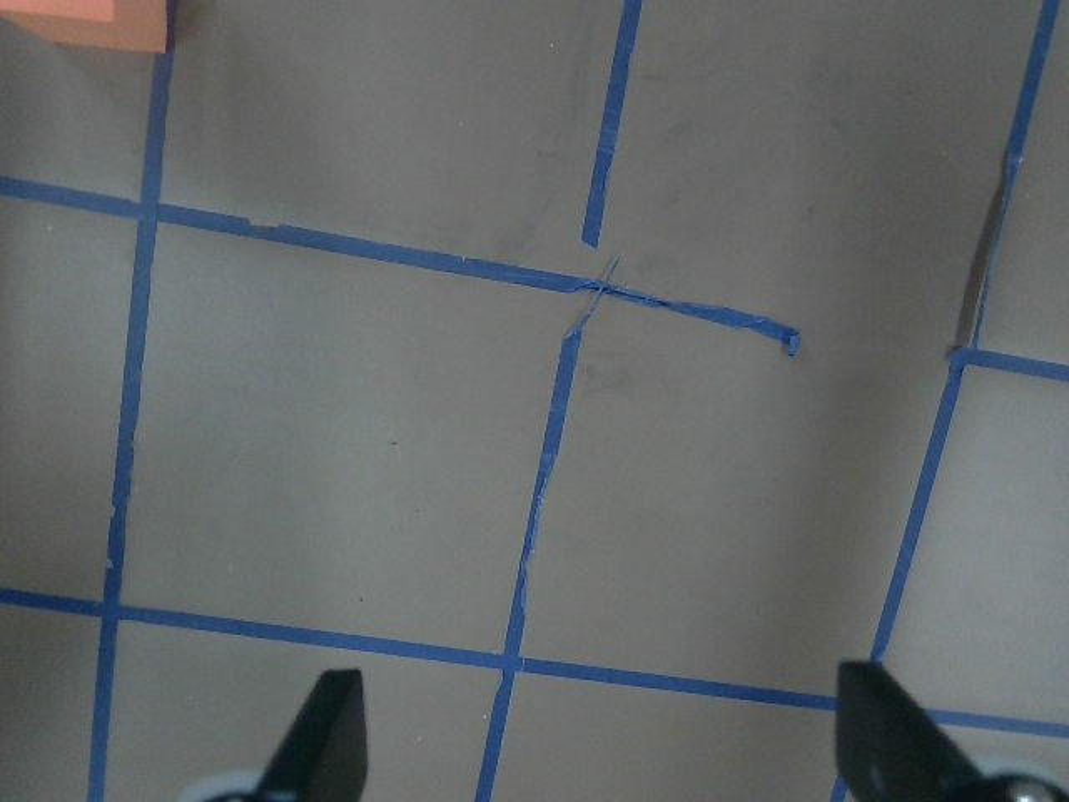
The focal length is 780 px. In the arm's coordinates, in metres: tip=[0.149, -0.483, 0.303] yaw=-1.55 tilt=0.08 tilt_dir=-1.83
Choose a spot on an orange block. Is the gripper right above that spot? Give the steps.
Orange block: at (146, 34)
Where the gripper would land: (522, 437)
Error right in the picture ≈ -0.186 m
Error up in the picture ≈ 0.220 m
Picture right, in the arm's axes = (cos(yaw), sin(yaw)) = (cos(-1.55), sin(-1.55)) = (0.021, -1.000)
Picture up, in the arm's axes = (-sin(yaw), cos(yaw)) = (1.000, 0.021)
Move = error right · picture right + error up · picture up = -0.186 · (0.021, -1.000) + 0.220 · (1.000, 0.021) = (0.216, 0.191) m
Target = tip + move = (0.149, -0.483) + (0.216, 0.191) = (0.365, -0.292) m
Distance to move = √(0.216² + 0.191²) = 0.288 m
Lined up (within 0.02 m)? 0.288 ≥ 0.02, so no
